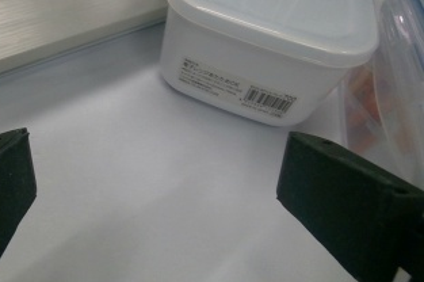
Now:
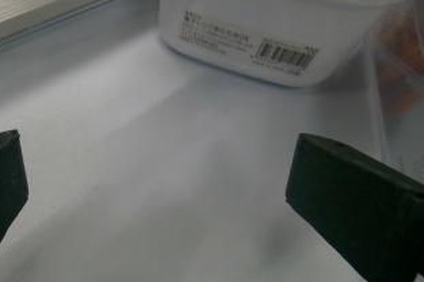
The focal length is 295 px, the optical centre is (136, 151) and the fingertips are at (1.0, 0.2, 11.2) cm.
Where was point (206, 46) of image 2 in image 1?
[201, 88]
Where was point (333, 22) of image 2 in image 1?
[307, 77]
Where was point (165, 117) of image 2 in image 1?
[163, 145]
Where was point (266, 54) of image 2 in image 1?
[252, 99]
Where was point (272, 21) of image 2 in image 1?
[258, 72]
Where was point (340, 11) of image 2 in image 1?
[312, 69]
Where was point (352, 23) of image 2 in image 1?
[322, 79]
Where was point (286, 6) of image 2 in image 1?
[269, 61]
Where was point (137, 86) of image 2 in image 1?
[138, 116]
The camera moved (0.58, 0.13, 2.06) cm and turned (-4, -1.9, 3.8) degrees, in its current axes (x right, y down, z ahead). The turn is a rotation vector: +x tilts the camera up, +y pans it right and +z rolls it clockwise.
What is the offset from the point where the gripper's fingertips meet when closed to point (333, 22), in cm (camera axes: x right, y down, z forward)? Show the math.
Match in image 1: (307, 77)
Lens distortion: small
Corrected for the turn = (307, 77) rotated by (4, 1.9, -3.8) degrees = (318, 41)
Shift in y = 41 − 22 = 19 px
Pixels from centre = 41 − 151 = -110 px
Depth = (focal length × move down − pixels from centre × move ahead) / shift = (295 × 0.13 − (-110) × 2.06) / 19 = (38.35 − (-226.6)) / 19 = 264.95 / 19 = 13.9 cm
Right of the camera ≈ 9.4 cm
Down from the camera ≈ -6.2 cm
From the fingertips = (right, down, depth) − fingertips = (9.4, -6.2, 13.9) − (1.0, 0.2, 11.2) = (8.4, -6.4, 2.7) cm
Between the fingers? no
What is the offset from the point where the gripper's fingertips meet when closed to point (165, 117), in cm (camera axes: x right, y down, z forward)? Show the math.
Match in image 1: (163, 145)
Lens distortion: small
Corrected for the turn = (163, 145) rotated by (4, 1.9, -3.8) degrees = (172, 122)
Shift in x = 172 − 165 = 7 px, too small to triangulate
Estimated depth ≈ 15.5 cm
Right of the camera = (x − centre x) × depth / focal length = (165 − 136) × 15.5 / 295 = 1.5 cm
Down from the camera = (y − centre y) × depth / focal length = (117 − 151) × 15.5 / 295 = -1.8 cm
From the fingertips = (right, down, depth) − fingertips = (1.5, -1.8, 15.5) − (1.0, 0.2, 11.2) = (0.5, -2.0, 4.3) cm
Between the fingers? no
